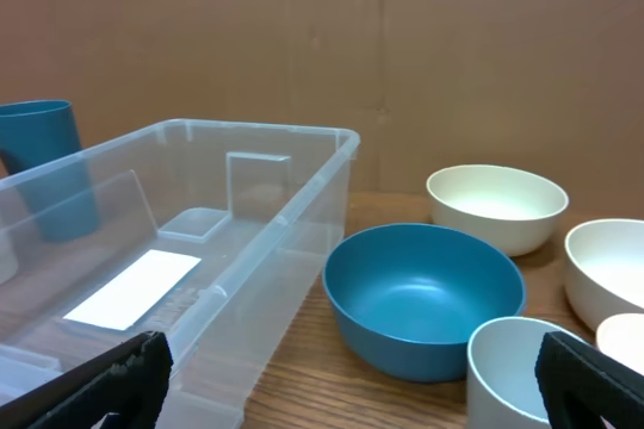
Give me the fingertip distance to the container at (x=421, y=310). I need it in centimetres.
29.7
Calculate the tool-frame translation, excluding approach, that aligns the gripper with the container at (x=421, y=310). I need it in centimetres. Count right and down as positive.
(7.0, 17.2)
